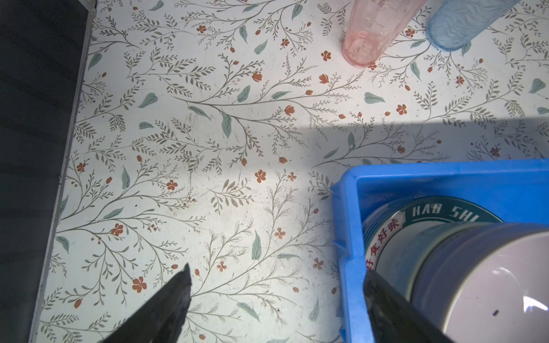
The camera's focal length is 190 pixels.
Suppose the image were accidentally flipped left-to-right. On which side of centre would the green lettered plate located at <445, 212> then be, right or left? left
Looking at a transparency of this image from the side where it reads correctly, is the green lettered plate located at <445, 212> to the right or left? right
